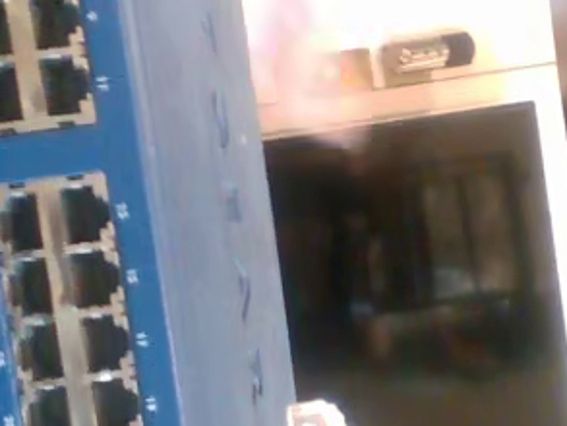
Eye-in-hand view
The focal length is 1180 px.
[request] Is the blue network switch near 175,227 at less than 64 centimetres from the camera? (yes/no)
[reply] yes
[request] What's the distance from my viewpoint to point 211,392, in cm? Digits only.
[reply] 29.0
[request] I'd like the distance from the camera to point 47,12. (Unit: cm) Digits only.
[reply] 25.8
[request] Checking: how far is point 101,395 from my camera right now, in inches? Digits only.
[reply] 10.1
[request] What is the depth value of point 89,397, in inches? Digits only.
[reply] 10.1
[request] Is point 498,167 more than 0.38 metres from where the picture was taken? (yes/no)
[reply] yes
